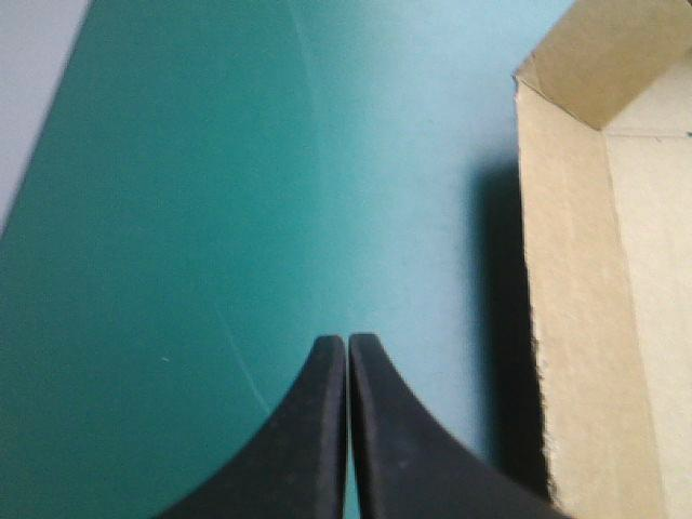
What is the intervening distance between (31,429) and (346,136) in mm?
256

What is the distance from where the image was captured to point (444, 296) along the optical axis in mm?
328

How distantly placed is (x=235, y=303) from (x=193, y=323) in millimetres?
27

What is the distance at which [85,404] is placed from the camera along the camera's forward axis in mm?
296

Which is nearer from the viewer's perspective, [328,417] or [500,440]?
[328,417]

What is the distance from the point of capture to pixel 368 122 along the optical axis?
14.85 inches

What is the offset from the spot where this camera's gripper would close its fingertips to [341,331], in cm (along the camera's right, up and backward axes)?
(-0.2, -2.7, -19.7)

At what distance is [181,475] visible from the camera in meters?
0.287

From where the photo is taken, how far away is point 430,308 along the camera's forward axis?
0.325m

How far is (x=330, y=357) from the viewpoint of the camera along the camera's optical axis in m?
0.103

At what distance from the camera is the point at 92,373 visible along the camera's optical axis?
0.303 meters

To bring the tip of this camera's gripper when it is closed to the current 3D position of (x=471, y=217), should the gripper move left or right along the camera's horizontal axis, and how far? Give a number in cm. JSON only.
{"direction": "right", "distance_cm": 8.4}

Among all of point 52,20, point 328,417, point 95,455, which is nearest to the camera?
point 328,417

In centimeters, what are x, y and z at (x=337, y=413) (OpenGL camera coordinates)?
(-0.1, -3.0, -8.8)

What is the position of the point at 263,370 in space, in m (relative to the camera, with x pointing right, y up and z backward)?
(-0.045, -0.080, -0.311)

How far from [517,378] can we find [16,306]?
11.68 inches

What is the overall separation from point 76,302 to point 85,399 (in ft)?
0.188

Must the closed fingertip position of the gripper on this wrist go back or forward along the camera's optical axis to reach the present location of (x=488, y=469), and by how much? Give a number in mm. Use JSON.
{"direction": "back", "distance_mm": 52}

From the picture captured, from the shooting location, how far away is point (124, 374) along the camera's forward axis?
0.303 metres

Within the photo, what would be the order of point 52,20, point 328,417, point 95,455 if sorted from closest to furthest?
point 328,417
point 95,455
point 52,20

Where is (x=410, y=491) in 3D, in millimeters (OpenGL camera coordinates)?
(8, -30, -63)

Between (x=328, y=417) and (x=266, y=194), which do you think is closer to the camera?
(x=328, y=417)

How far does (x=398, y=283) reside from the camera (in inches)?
13.01

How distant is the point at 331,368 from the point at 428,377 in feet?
0.735

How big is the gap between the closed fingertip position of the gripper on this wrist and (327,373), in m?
0.024

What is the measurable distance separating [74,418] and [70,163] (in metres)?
0.163
